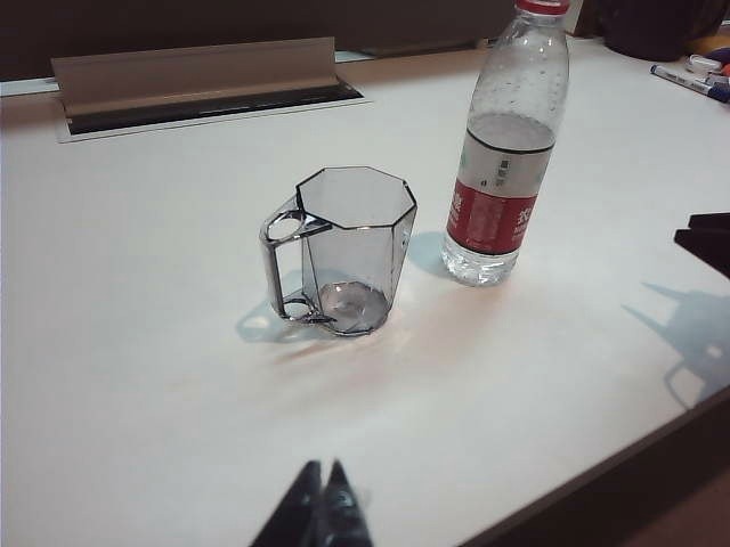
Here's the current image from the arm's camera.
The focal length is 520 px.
Between the bottle at (518, 99) and the mug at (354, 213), which has the larger pixel column number, counting from the image's left edge: the mug or the bottle at (518, 99)? The bottle.
Which side of the bottle at (518, 99), right or left from the camera's view, is nearer to the mug for a hand to reach in? Left.
If each object's y is its pixel distance from the top edge of the image, which is farther from zero, the mug or the bottle at (518, 99)? The mug.
After rotating the image 180 degrees, would the bottle at (518, 99) be shown lower than the mug? Yes.
